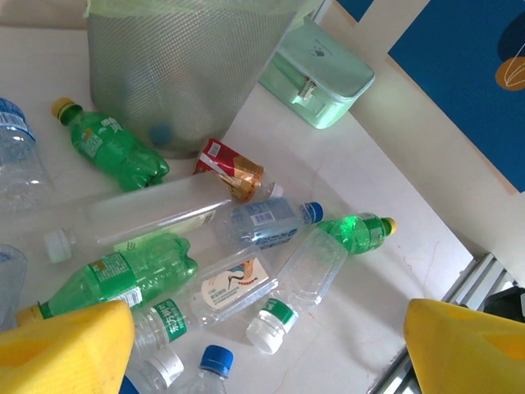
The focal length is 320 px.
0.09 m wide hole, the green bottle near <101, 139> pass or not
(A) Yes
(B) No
(A)
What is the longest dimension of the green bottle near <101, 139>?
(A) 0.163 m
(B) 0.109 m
(A)
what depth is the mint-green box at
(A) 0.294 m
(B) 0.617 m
(B)
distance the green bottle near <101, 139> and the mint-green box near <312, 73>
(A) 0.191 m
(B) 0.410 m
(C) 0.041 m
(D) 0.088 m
(B)
